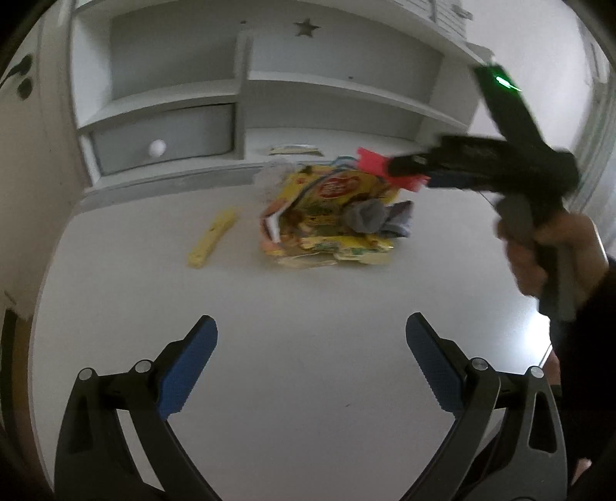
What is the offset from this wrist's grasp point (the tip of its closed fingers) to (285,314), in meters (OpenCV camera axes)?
(-0.017, 0.014, 0.044)

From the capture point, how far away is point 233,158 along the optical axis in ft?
1.03

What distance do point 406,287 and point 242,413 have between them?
177 mm

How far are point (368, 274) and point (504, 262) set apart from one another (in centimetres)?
25.3

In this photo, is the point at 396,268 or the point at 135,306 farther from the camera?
the point at 396,268

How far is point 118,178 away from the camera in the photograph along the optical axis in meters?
0.25

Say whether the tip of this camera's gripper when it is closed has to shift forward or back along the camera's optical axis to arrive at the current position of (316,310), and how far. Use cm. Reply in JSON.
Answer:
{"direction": "forward", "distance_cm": 5.1}

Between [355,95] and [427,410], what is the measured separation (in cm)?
38.7

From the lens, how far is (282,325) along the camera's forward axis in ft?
0.55

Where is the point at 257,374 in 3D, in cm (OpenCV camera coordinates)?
(-3.4, 8.3, 14.0)

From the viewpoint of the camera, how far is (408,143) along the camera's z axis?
516mm

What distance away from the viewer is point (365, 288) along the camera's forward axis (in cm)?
20.3

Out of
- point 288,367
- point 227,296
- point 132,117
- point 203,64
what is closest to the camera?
point 288,367

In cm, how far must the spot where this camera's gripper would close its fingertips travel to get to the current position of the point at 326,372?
5.4

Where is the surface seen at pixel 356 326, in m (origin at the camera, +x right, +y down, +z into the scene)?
(0.038, 0.060, 0.177)

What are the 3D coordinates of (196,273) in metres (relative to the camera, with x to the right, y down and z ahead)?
(-0.094, 0.020, 0.183)

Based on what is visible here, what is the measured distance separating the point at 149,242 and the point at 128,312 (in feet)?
0.25

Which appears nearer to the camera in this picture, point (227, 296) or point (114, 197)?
point (227, 296)

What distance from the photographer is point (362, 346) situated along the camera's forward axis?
166 mm

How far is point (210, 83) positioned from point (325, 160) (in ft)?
0.77

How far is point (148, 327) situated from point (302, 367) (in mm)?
119

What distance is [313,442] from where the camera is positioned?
0.371 feet

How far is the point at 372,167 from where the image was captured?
20.4cm

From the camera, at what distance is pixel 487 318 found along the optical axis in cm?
19.8

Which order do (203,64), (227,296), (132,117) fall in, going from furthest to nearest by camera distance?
(203,64)
(132,117)
(227,296)

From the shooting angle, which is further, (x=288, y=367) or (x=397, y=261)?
(x=397, y=261)

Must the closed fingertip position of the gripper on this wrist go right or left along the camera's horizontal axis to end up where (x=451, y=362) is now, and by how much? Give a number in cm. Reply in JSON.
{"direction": "right", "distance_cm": 5.0}
